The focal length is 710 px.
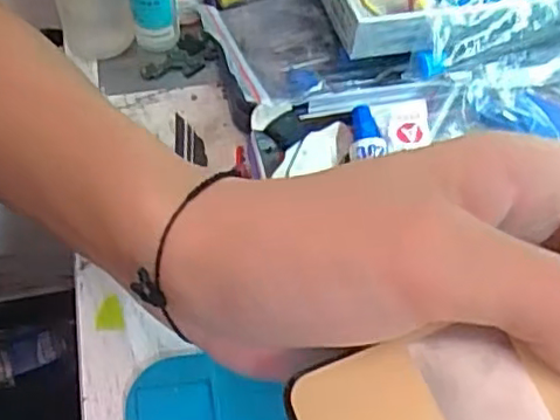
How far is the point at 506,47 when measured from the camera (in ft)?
1.031

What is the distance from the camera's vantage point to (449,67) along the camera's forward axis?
314 millimetres

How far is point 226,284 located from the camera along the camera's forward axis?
189 millimetres

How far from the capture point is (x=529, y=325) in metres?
0.167

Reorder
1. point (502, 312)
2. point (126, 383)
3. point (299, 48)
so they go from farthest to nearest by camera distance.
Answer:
point (299, 48) → point (126, 383) → point (502, 312)

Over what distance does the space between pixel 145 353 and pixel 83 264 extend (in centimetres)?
4.8

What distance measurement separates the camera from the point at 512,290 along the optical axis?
164 mm

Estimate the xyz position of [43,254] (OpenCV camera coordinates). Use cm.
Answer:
(-35.0, 6.6, 103.0)

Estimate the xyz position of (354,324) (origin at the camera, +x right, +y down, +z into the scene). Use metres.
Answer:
(0.018, 0.028, 0.180)

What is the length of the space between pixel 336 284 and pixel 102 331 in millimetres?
135

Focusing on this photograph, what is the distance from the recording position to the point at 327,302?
174 mm

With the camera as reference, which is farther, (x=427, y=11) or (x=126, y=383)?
(x=427, y=11)

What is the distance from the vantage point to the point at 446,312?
17.0 cm

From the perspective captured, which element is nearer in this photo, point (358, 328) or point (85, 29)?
point (358, 328)

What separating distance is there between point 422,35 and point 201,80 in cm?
10.8

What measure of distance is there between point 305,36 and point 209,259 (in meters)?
0.183

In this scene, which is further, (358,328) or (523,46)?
(523,46)

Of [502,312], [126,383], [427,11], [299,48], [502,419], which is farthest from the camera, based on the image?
[299,48]

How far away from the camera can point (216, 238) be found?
0.617 ft

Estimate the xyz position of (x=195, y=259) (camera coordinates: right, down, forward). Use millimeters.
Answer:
(-23, 13, 194)

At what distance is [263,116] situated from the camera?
0.988 feet

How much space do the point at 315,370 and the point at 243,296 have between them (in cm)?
3.0

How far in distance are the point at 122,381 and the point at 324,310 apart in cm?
11.8
